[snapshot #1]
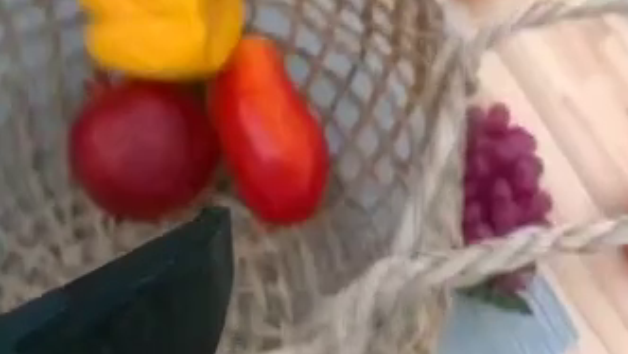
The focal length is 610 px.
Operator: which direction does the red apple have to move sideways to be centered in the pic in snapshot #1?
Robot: right
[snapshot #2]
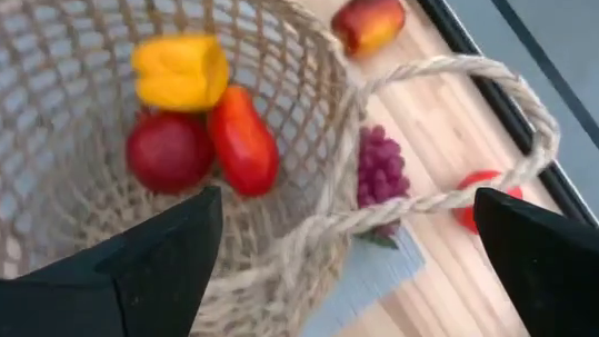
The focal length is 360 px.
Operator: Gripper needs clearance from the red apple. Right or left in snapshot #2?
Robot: right
